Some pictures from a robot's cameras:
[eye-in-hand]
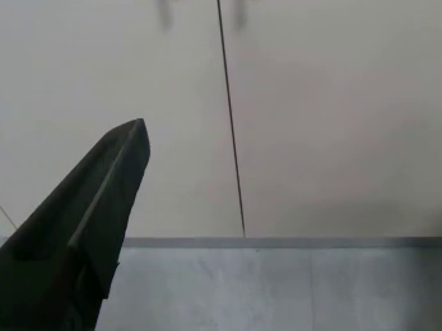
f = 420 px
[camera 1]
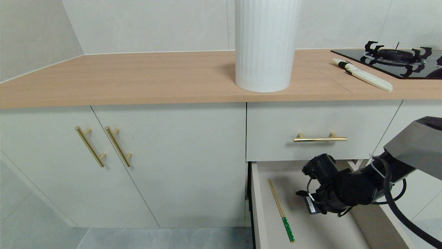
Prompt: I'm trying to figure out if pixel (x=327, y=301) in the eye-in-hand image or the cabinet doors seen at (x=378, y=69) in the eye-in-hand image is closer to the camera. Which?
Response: cabinet doors seen at (x=378, y=69) in the eye-in-hand image

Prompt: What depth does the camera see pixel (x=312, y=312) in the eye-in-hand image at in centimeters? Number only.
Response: 75.6

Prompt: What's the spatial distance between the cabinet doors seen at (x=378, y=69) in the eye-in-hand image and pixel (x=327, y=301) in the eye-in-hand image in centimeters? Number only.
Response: 47.1

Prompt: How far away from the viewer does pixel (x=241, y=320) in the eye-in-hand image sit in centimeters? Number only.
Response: 76.1

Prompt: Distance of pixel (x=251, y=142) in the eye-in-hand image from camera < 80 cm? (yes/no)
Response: Yes.

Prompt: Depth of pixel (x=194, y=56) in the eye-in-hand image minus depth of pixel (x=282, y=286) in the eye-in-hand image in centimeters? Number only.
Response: -31.6

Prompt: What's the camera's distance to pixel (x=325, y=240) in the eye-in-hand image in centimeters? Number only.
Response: 82.7

